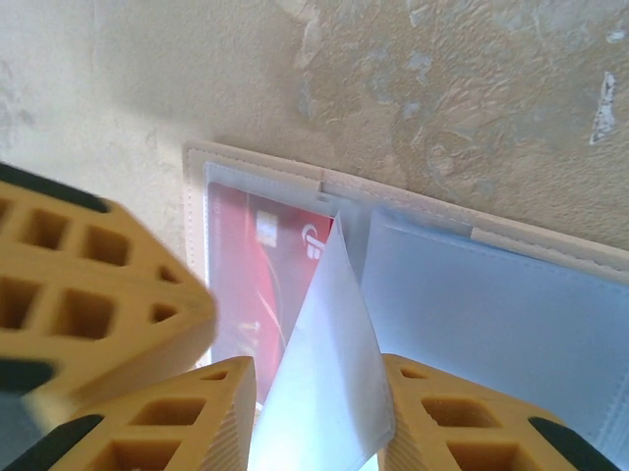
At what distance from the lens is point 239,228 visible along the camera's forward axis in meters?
0.143

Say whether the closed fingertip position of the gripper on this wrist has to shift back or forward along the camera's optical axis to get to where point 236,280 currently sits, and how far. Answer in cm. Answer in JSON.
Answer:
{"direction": "forward", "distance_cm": 5.9}

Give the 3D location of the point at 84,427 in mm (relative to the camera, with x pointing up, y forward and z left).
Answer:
(-31, 61, 36)

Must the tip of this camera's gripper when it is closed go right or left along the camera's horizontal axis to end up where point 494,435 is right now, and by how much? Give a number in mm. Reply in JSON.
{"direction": "right", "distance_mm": 27}

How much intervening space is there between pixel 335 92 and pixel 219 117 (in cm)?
4.9

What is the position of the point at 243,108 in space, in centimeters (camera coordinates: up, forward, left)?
(4.1, 12.6, 2.2)

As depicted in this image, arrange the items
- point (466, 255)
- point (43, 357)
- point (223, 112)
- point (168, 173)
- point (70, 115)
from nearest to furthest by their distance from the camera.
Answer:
point (43, 357), point (466, 255), point (223, 112), point (168, 173), point (70, 115)

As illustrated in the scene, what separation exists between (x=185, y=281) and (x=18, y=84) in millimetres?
230

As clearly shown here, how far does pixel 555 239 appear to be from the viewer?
81mm

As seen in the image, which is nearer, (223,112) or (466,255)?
(466,255)

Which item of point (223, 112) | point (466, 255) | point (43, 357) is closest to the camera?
point (43, 357)

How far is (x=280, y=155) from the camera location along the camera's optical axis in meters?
0.121

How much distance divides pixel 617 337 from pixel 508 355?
0.072ft

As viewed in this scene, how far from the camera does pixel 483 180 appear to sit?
0.087 meters

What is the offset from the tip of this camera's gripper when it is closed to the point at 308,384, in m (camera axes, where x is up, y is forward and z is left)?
(-0.007, 0.011, 0.002)

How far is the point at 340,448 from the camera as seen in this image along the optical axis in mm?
94

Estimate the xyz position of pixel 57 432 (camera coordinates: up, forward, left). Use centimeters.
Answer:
(-3.1, 6.0, 4.0)

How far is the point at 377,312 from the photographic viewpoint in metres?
0.111

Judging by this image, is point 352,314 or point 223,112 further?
point 223,112

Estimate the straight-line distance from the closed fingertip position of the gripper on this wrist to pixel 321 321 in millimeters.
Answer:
13

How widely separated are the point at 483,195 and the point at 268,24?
0.250 ft

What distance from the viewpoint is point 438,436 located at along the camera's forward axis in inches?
2.32

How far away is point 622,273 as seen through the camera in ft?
0.248

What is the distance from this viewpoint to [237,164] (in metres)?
0.134

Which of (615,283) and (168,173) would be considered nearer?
(615,283)
